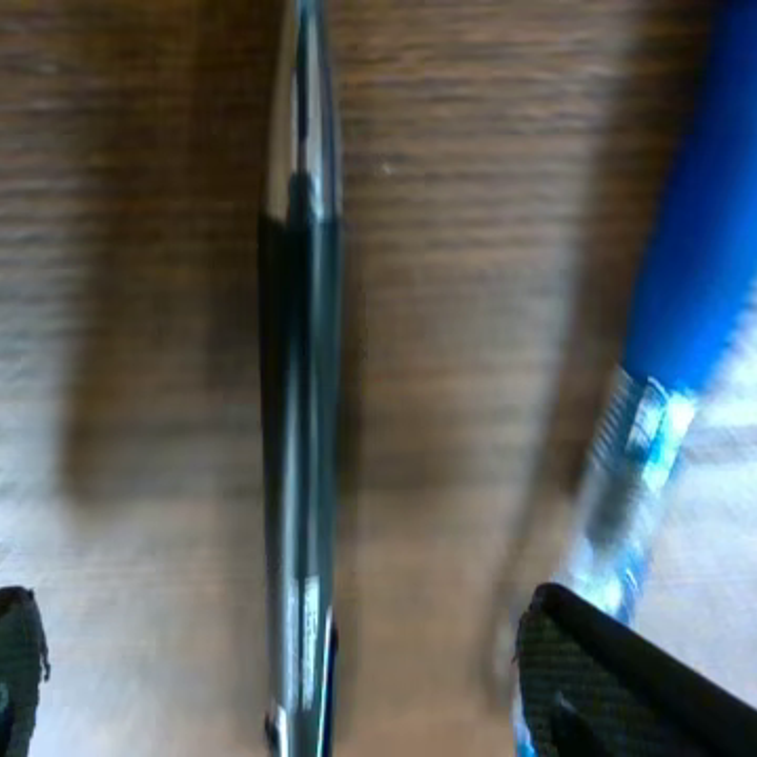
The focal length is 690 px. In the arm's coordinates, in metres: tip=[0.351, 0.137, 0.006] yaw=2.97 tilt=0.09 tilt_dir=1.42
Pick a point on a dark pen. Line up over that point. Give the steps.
Dark pen: pixel (301, 202)
Spot straight below the gripper: (286, 542)
Offset right in the picture: about 0.001 m
Offset up in the picture: about 0.058 m
Picture right, in the arm's axes = (cos(yaw), sin(yaw)) = (cos(2.97), sin(2.97)) = (-0.985, 0.171)
Picture up, in the arm's axes = (-sin(yaw), cos(yaw)) = (-0.171, -0.985)
Move = offset right * picture right + offset up * picture up = 0.001 * (-0.985, 0.171) + 0.058 * (-0.171, -0.985) = (-0.011, -0.057) m
New position = tip + move = (0.351, 0.137) + (-0.011, -0.057) = (0.340, 0.080) m
Length of the move = sqrt((-0.011)^2 + (-0.057)^2) = 0.058 m
Lined up before the move (within 0.02 m)? 0.058 >= 0.02, so no
